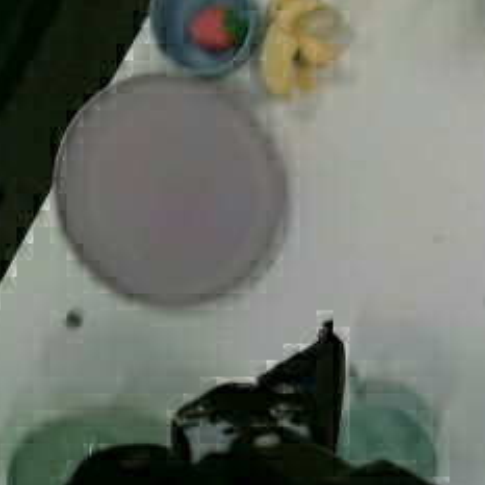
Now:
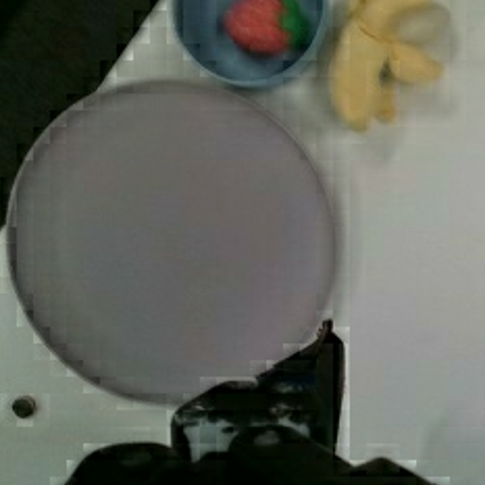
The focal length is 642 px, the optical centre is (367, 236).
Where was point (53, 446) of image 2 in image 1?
hidden
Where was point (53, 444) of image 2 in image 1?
hidden
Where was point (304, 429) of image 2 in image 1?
on the gripper
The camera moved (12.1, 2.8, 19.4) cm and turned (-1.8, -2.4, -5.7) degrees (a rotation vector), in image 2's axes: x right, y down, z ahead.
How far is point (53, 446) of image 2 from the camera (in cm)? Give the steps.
Same point in image 1: hidden, so can't triangulate
Depth by eye ≈ 45.0 cm
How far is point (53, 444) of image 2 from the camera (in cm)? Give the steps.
Same point in image 1: hidden, so can't triangulate
Depth by eye ≈ 45.0 cm
